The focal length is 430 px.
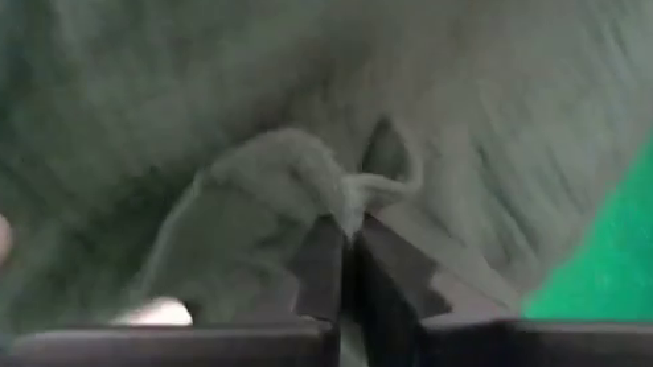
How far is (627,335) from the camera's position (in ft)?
0.118

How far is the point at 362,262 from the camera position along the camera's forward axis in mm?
88

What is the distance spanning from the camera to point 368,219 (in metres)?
0.100

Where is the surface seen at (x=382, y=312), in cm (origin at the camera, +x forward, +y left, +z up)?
(7.9, -1.0, -2.3)

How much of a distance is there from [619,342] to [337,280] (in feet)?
0.135

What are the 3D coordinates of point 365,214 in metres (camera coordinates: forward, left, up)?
(0.105, -0.009, -0.007)

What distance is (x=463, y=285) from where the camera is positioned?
0.230 ft

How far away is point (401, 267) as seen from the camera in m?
0.076

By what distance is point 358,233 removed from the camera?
94 mm

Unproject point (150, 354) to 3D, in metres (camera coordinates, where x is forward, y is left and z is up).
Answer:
(0.034, 0.014, -0.014)

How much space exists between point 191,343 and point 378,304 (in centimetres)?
5.2

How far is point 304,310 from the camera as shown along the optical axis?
61mm

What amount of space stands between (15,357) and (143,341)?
1.0 centimetres

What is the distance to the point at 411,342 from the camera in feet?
0.213

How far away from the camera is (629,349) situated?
1.41 inches
